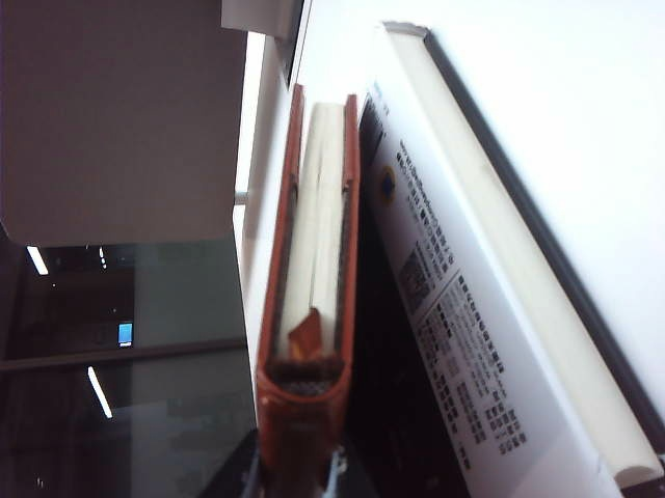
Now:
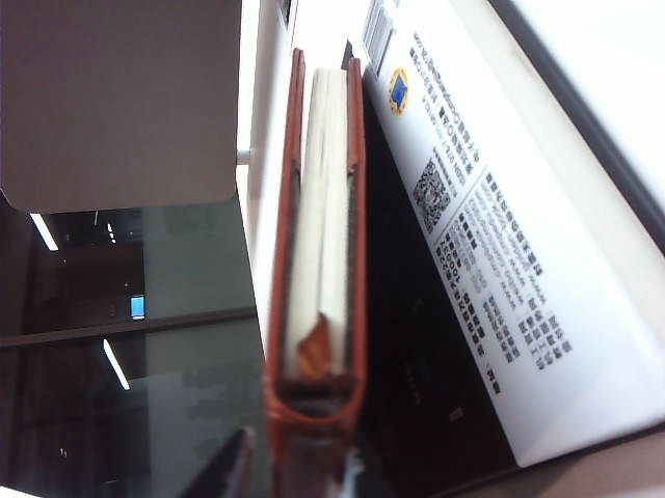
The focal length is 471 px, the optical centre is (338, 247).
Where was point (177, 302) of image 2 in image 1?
[165, 330]
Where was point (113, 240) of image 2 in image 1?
[104, 265]
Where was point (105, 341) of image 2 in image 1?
[90, 368]
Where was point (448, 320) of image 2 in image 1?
[427, 396]
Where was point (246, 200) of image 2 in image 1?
[242, 239]
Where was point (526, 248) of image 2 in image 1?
[491, 347]
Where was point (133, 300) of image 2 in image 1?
[121, 326]
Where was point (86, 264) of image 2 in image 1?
[75, 288]
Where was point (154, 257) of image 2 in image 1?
[144, 284]
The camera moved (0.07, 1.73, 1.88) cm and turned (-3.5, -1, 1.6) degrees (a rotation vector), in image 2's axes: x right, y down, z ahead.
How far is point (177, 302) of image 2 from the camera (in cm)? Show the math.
Same point in image 1: (165, 330)
Lens distortion: small
Corrected for the turn = (165, 330) rotated by (3.5, 1, -1.6) degrees = (178, 305)
Disparity in y = 305 - 302 = 3 px, too small to triangulate
Estimated depth ~ 288.2 cm
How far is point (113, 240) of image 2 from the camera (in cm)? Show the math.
Same point in image 1: (104, 265)
Lens distortion: small
Corrected for the turn = (104, 265) rotated by (3.5, 1, -1.6) degrees = (115, 243)
Disparity in y = 243 - 240 = 3 px, too small to triangulate
Estimated depth ~ 315.4 cm
